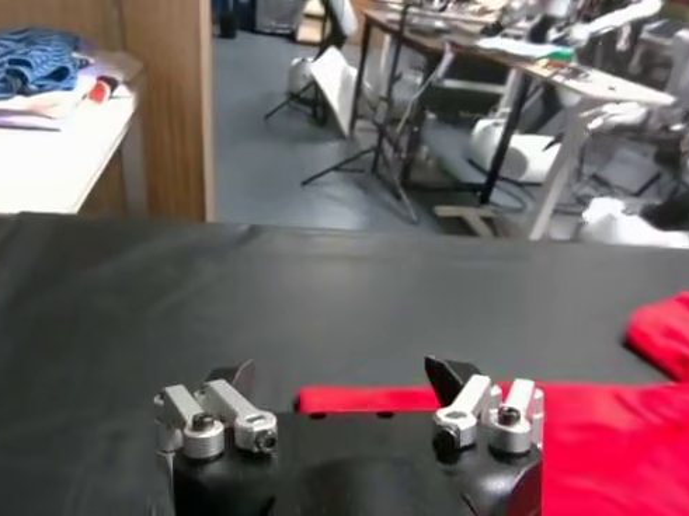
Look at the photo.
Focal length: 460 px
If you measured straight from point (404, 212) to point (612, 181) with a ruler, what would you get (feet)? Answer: 5.6 ft
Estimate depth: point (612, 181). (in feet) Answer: 10.2 ft
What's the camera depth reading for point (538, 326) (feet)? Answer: 1.4 ft
